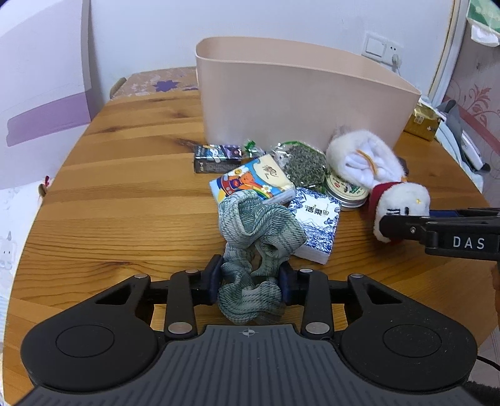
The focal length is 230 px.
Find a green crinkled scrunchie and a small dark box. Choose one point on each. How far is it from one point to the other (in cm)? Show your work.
Green crinkled scrunchie: at (259, 231), depth ≈ 12.2 cm
Small dark box: at (217, 158), depth ≈ 23.8 cm
Gap across the image ≈ 7.3 cm
Depth gap = 23.8 - 12.2 = 11.6 cm
Total distance = √(gap across the image² + depth gap²) = √(7.3² + 11.6²) = 13.7 cm
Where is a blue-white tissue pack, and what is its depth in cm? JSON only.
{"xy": [316, 228], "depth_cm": 18.6}
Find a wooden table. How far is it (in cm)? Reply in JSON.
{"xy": [125, 194], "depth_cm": 22.6}
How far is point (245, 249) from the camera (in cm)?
12.9
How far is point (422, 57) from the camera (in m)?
0.550
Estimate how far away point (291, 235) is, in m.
0.123
